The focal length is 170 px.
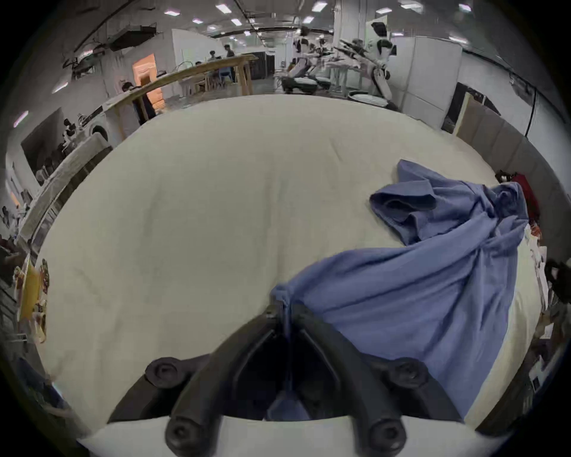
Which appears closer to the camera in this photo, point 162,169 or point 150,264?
point 150,264

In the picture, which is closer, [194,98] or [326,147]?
[326,147]

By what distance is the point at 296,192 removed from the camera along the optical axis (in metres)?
0.20

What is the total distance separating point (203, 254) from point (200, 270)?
0.02 meters

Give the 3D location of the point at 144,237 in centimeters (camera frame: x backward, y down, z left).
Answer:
(-15.6, 1.0, 16.9)

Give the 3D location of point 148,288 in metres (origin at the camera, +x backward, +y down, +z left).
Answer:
(-0.122, 0.058, 0.133)

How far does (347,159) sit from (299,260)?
0.20m

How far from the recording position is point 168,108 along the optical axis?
3486 millimetres

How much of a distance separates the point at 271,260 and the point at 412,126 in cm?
79.0

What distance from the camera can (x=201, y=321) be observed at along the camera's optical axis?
11.1 centimetres

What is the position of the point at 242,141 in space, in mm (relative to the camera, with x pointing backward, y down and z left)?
(-292, -169, 83)

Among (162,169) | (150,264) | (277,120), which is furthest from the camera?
(277,120)

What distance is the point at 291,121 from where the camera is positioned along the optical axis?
36.6 centimetres

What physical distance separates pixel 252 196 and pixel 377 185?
0.17 m

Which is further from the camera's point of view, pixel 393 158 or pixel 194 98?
pixel 194 98

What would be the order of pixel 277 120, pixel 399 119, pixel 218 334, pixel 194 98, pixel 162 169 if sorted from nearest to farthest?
1. pixel 218 334
2. pixel 162 169
3. pixel 277 120
4. pixel 399 119
5. pixel 194 98

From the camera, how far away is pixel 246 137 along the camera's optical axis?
11.91 inches

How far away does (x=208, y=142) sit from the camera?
0.30 m

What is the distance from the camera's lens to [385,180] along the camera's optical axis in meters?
0.22

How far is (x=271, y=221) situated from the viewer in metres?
0.17

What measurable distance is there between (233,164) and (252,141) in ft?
0.28

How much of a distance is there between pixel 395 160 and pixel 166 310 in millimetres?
406

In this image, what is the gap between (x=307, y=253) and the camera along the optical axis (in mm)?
148
